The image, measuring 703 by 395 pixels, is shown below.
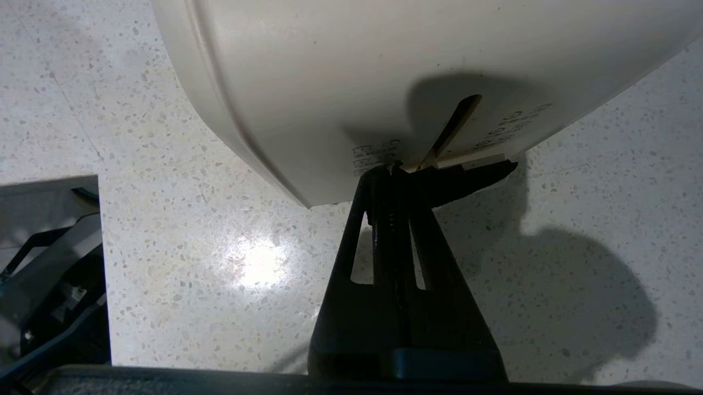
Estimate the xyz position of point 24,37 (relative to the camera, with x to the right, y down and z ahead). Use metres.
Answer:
(-0.216, -0.106, 0.228)

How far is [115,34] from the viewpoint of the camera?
0.752 feet

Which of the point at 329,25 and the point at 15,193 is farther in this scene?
the point at 15,193

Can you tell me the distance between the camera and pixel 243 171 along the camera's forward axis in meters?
0.228

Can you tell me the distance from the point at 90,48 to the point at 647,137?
1.230 ft

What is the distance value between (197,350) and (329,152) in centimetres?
19.2

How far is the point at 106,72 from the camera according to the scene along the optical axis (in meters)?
0.228

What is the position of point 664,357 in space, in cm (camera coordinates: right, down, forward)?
(20.1, 10.3, 22.5)

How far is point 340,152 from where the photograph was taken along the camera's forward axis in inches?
3.66

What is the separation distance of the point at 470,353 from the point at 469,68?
5.6cm

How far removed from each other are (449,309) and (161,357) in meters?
0.215

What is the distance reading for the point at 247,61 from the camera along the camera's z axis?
0.063m

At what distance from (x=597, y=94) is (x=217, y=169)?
0.205 meters

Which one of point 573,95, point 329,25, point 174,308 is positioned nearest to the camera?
point 329,25

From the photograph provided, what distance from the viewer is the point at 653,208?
0.755 feet

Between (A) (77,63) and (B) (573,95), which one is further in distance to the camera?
(A) (77,63)

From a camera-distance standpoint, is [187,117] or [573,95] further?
[187,117]

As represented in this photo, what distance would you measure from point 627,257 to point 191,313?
285 mm

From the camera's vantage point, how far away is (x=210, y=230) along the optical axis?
0.738ft

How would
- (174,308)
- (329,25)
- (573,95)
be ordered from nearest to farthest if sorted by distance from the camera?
(329,25)
(573,95)
(174,308)

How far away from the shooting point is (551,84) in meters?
0.078

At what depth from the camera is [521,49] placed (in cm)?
6.5

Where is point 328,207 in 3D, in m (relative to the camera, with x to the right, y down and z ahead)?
(-0.017, 0.005, 0.227)
